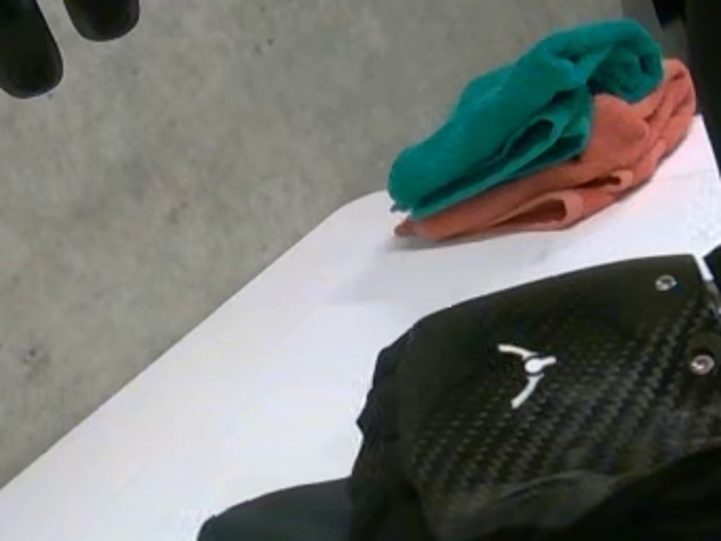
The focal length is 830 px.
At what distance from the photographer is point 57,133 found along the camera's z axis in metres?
0.761

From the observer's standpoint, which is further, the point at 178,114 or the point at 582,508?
the point at 178,114

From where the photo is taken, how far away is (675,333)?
8.56 inches

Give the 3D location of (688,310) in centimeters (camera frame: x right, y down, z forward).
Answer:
(8.7, 1.1, 22.1)

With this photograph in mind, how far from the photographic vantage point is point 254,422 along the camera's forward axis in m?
0.575

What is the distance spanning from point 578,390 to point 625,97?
0.477 m

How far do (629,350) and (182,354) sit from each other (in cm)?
61.9

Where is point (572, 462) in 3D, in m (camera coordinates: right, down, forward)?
(0.052, 0.047, 0.201)

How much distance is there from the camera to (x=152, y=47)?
84.6cm

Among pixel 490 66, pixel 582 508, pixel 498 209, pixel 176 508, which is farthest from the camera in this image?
pixel 490 66

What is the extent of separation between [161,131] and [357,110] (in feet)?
0.987

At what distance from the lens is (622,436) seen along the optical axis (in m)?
0.202

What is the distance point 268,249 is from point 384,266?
0.230m

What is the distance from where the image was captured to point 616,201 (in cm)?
63.3

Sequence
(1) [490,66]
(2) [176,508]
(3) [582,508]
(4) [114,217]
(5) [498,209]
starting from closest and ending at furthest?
(3) [582,508] < (2) [176,508] < (5) [498,209] < (4) [114,217] < (1) [490,66]

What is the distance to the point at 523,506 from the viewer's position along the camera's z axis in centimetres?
20.2

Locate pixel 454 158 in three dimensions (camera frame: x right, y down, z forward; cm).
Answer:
(7.3, -8.7, 64.8)

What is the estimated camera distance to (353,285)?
29.02 inches

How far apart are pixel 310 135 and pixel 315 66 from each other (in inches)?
3.47

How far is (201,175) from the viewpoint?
34.47 inches

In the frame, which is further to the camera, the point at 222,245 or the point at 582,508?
the point at 222,245

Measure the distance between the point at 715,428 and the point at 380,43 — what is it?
96.7cm
